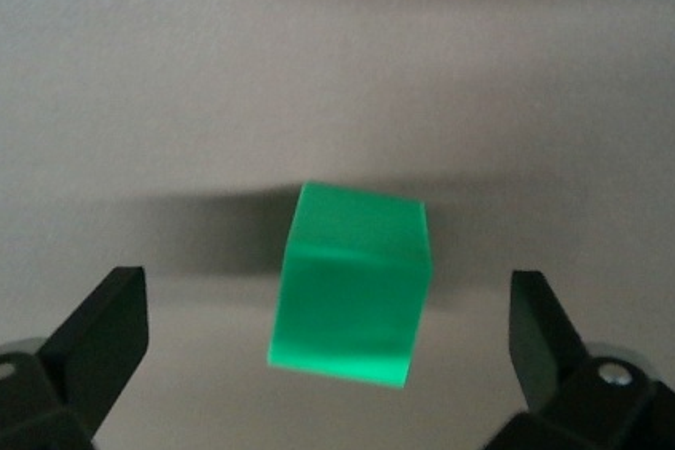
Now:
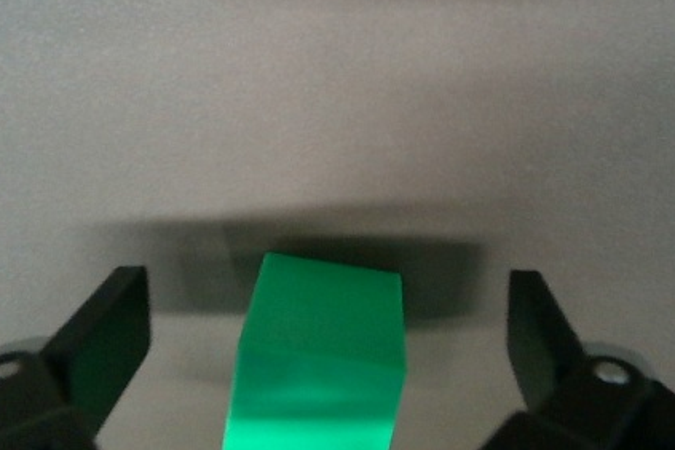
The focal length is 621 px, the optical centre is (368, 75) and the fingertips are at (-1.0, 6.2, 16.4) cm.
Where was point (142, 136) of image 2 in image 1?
[172, 119]
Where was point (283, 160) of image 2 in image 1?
[310, 138]
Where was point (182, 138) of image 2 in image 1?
[212, 119]
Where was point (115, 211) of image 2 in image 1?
[145, 187]
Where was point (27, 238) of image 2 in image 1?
[54, 217]
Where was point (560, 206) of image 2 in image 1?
[570, 182]
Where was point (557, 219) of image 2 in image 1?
[567, 193]
